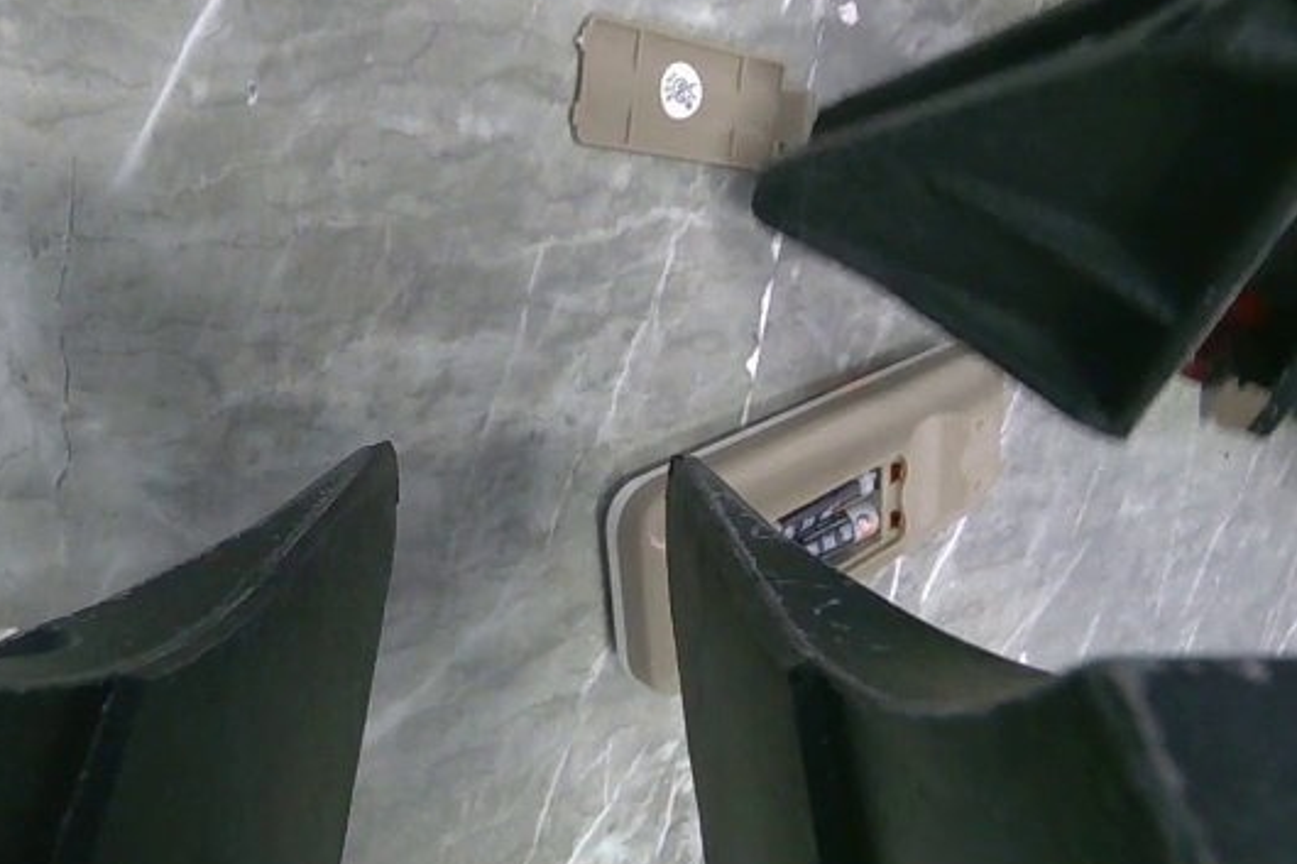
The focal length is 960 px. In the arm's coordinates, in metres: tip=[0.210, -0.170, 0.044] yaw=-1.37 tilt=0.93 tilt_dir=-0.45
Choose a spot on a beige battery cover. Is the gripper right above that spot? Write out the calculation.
Beige battery cover: pixel (661, 94)
Spot straight below the gripper: (421, 426)
Offset right in the image ≈ 0.054 m
Offset up in the image ≈ 0.061 m
Image right, in the arm's axes = (cos(yaw), sin(yaw)) = (cos(-1.37), sin(-1.37)) = (0.199, -0.980)
Image up, in the arm's axes = (-sin(yaw), cos(yaw)) = (0.980, 0.199)
Move = offset right × image right + offset up × image up = 0.054 × (0.199, -0.980) + 0.061 × (0.980, 0.199) = (0.071, -0.041) m
Goal = tip + move = (0.210, -0.170) + (0.071, -0.041) = (0.281, -0.211) m
Length of the move = √(0.071² + (-0.041)²) = 0.082 m
Lined up (within 0.02 m)? 0.082 ≥ 0.02, so no
